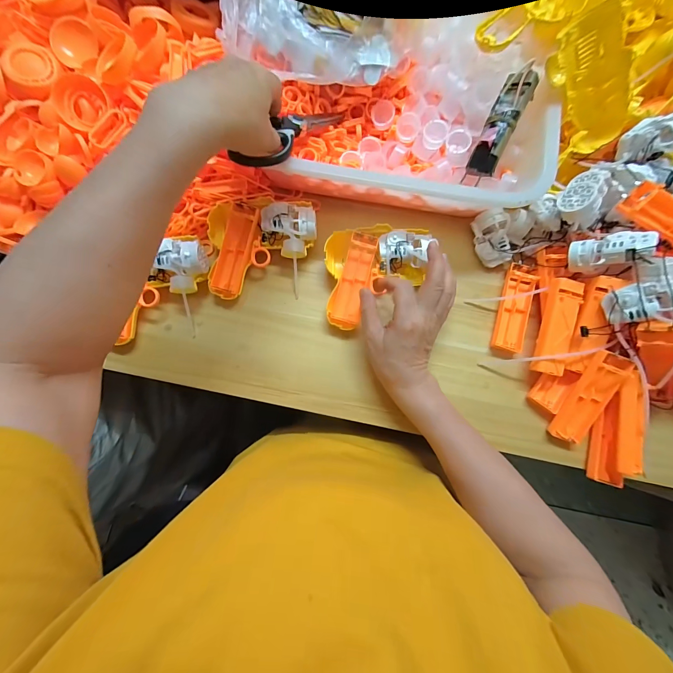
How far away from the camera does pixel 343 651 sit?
0.506 ft

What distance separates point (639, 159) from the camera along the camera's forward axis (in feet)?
1.182

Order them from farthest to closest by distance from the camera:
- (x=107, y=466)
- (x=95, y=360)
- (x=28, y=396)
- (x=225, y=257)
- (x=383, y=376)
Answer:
(x=107, y=466)
(x=225, y=257)
(x=383, y=376)
(x=95, y=360)
(x=28, y=396)

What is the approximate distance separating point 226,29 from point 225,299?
0.930 feet

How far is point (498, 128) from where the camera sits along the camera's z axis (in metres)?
0.343

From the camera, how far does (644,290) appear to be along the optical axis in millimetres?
308

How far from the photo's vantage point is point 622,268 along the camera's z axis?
33.6 cm

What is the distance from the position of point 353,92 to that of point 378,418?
417mm

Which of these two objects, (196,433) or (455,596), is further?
(196,433)

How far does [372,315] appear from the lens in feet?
1.116

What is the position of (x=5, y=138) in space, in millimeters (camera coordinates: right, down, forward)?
(-396, -237, 365)

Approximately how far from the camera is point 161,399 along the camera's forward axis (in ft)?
2.019

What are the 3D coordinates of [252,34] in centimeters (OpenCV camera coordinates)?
(-9.3, -33.3, 33.7)

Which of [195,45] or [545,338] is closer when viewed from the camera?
[545,338]

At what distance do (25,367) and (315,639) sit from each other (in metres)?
0.218

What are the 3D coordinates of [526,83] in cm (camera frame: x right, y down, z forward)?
(20.9, -27.7, 33.5)

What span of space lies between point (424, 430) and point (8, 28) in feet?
2.309

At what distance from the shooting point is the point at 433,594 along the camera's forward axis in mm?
185

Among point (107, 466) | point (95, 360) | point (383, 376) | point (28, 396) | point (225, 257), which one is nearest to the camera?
point (28, 396)

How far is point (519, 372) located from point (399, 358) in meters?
0.164

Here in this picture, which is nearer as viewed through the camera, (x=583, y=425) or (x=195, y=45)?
(x=583, y=425)

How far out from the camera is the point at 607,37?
0.319 m

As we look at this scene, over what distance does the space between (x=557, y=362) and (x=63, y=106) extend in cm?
64.6
